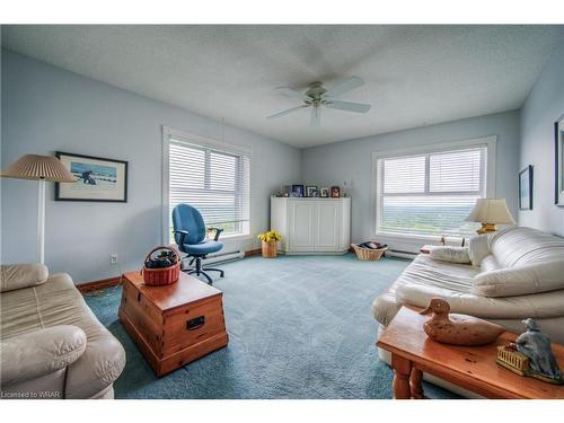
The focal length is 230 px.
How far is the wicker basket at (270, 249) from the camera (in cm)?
434.0
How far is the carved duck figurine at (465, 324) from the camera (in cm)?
91.6
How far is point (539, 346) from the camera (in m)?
0.750
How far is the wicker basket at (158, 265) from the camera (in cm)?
169.4
